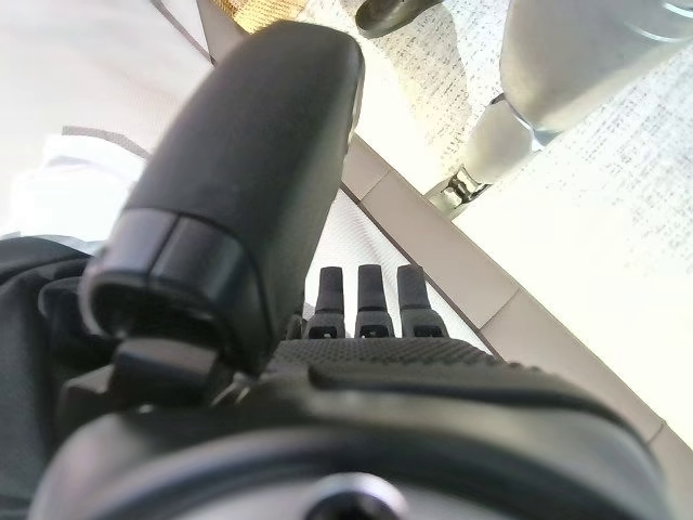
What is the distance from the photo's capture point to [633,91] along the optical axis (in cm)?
49.4

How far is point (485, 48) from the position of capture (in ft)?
1.827

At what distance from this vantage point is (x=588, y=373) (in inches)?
17.54
